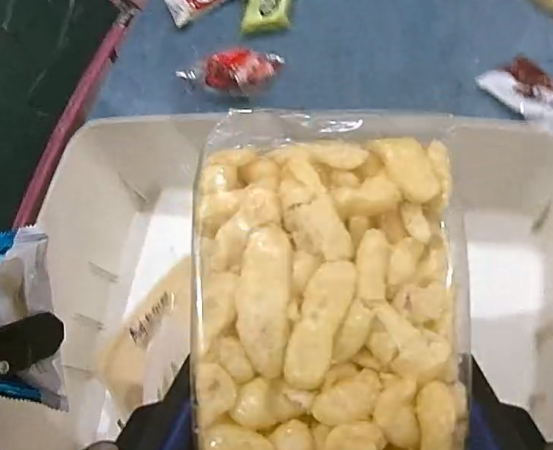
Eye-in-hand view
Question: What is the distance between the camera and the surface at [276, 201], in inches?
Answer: Roughly 4.0 in from the viewpoint.

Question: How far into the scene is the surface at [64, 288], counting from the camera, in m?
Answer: 0.296 m from the camera.

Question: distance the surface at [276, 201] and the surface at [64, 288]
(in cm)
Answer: I'd say 24.8 cm.

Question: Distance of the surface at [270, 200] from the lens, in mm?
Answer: Around 101 mm.

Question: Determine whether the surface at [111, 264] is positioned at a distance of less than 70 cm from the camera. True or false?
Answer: true

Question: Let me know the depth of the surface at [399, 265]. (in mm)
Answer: Somewhere near 96 mm.

